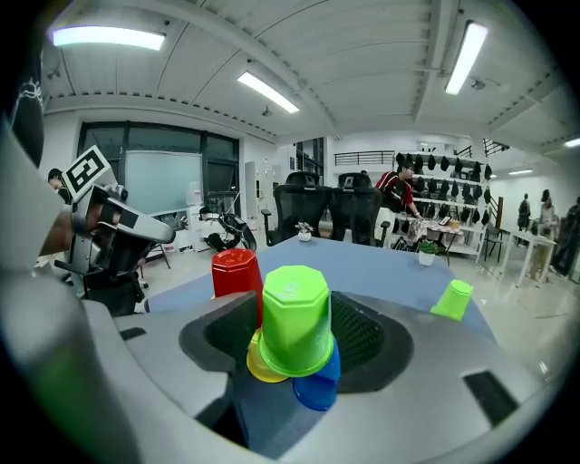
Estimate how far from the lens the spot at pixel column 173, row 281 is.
around 1.38 metres
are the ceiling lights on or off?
they're on
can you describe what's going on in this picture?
it's a fisheye view of a bright indoor workspace, with a gripper and some colourful plastic cups in front of a blue table. behind the table are black office chairs, a shelf full of dark items and a few people. long lights hang from a white ceiling.
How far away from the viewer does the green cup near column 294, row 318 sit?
around 0.08 metres
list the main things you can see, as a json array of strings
["plastic cups", "blue table", "potted plants", "office chairs", "shelf with dark items", "people", "ceiling lights", "window", "white table", "black and white square marker"]
